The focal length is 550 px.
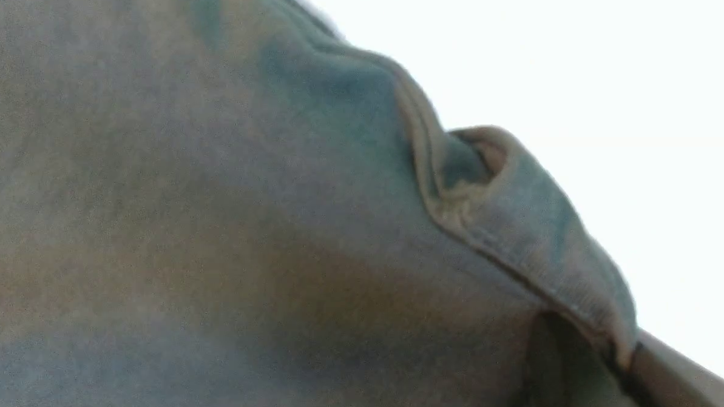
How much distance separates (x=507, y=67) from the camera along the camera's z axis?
0.167 meters

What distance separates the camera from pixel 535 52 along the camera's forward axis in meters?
0.167

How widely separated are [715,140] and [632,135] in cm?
2.4

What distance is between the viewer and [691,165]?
0.161 metres

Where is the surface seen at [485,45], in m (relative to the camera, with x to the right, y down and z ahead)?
(0.038, -0.048, 0.168)

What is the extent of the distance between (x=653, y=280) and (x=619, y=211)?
0.85 inches

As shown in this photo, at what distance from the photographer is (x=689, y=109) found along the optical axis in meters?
0.163

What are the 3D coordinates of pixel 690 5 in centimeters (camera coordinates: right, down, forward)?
(10.0, -6.1, 16.7)

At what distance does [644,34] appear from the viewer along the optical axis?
0.166m

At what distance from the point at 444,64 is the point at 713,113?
0.266 feet

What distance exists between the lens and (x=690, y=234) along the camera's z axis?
158 mm

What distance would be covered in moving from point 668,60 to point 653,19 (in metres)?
0.014

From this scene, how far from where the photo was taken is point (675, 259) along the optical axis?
157mm

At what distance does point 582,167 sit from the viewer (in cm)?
16.2

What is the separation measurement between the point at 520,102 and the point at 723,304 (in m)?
0.082

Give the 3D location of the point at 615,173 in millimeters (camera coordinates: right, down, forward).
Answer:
(75, -9, 161)

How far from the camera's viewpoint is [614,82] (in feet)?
0.541
